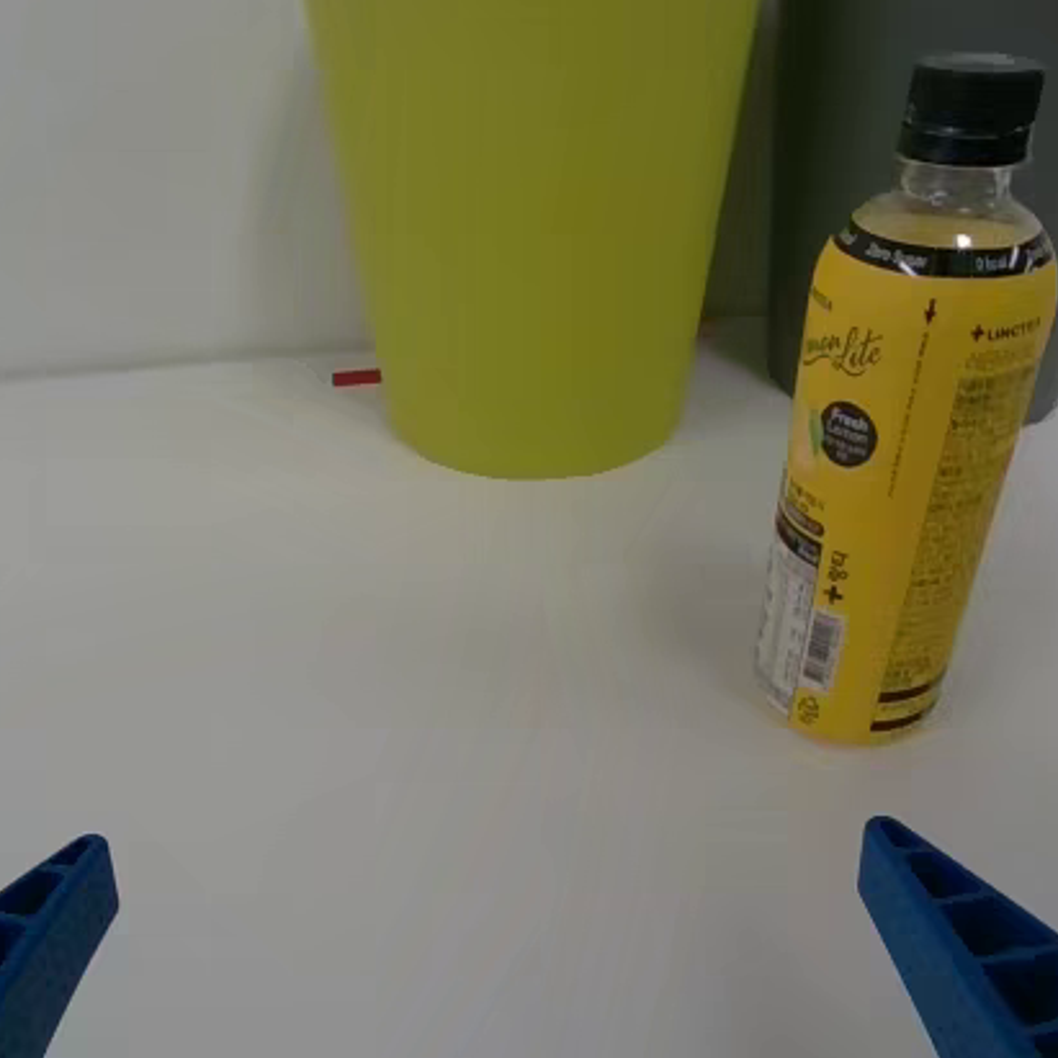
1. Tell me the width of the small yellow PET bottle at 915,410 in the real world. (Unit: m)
0.063 m.
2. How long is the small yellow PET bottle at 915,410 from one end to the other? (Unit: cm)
20.4 cm.
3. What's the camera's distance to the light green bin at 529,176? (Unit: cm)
39.2 cm.
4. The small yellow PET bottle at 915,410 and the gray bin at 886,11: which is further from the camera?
The gray bin.
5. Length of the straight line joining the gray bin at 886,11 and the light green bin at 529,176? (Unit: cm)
16.4 cm.
